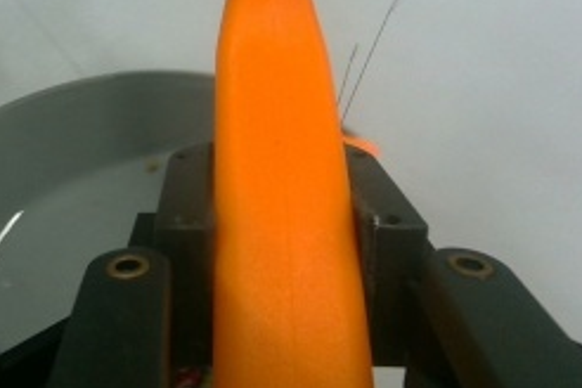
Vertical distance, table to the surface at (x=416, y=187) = 0.0 cm
